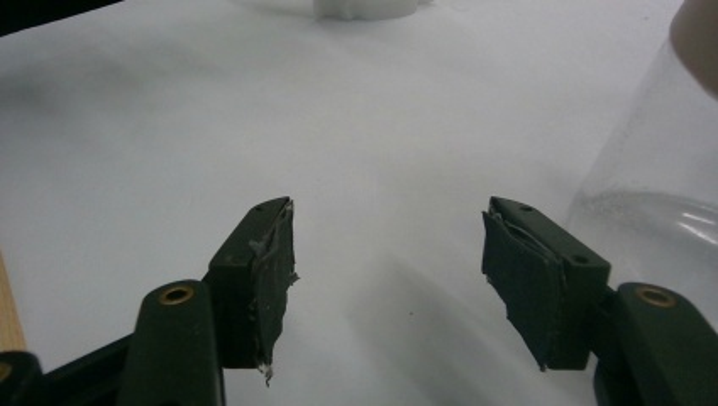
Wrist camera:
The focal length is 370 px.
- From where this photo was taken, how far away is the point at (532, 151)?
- 17 cm
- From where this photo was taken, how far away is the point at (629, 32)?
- 24 cm
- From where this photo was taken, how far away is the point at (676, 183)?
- 16 cm
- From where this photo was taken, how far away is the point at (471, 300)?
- 13 cm
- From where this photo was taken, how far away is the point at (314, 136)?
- 19 cm
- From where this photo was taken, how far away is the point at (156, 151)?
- 19 cm
